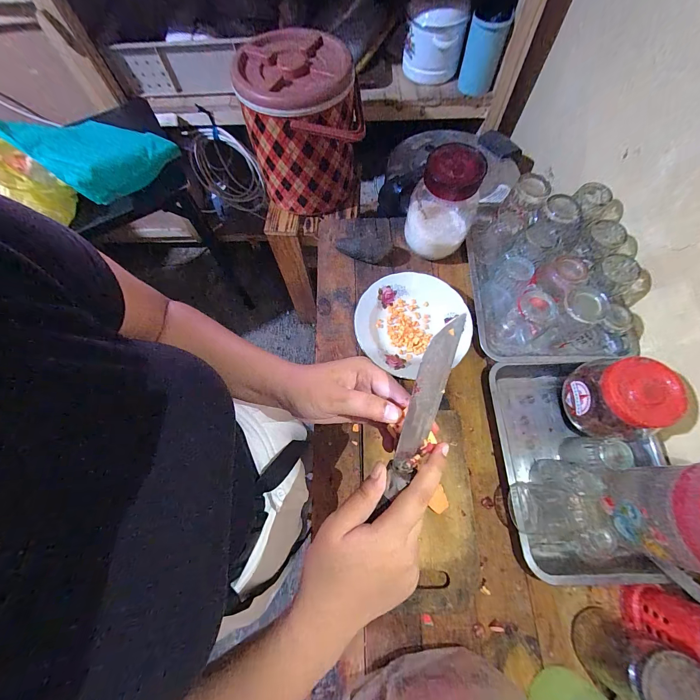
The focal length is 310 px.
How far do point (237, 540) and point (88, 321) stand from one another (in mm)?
252

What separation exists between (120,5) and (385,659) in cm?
146.9

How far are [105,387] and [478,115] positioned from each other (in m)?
1.261

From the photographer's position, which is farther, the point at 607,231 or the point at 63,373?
the point at 607,231

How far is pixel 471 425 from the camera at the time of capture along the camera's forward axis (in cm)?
57.2

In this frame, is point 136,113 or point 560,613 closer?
point 560,613

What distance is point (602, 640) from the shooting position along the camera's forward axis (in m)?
0.439

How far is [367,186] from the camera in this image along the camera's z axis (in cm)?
141.8

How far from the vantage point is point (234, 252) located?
4.973ft

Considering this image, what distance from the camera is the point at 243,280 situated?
1626 millimetres

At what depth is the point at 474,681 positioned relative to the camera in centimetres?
38.0

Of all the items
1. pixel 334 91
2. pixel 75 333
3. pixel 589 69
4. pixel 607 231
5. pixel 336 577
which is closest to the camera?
pixel 336 577

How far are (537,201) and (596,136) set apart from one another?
390 mm

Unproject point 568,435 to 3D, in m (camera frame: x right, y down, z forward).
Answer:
(0.394, 0.154, 0.557)

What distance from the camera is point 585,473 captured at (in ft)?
1.485

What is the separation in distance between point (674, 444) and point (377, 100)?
3.601ft

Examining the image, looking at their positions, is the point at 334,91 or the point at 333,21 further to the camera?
the point at 333,21

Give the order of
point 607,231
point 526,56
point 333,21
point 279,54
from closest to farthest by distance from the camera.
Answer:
1. point 607,231
2. point 279,54
3. point 526,56
4. point 333,21

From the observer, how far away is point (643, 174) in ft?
1.933

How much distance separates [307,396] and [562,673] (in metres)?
0.558

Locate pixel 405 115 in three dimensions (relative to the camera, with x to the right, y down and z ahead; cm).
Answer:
(17.7, -75.3, 99.3)

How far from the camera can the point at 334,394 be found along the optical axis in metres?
0.250

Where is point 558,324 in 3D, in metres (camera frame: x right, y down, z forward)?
(0.373, -0.046, 0.553)
